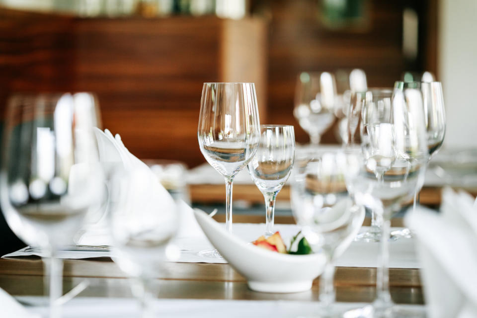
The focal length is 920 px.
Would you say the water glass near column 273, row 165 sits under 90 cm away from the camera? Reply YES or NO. NO
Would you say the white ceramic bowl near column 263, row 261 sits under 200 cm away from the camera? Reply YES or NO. YES
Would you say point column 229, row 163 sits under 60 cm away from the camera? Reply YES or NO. NO
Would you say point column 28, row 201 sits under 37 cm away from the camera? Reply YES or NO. NO
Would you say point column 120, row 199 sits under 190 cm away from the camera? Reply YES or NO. YES
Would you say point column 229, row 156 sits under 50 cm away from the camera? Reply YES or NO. NO
